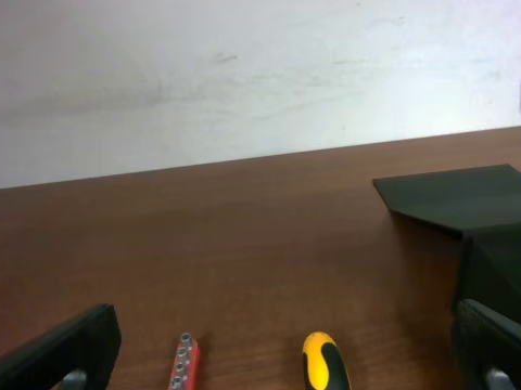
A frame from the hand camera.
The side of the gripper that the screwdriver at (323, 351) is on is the right.
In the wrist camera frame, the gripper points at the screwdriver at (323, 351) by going down.
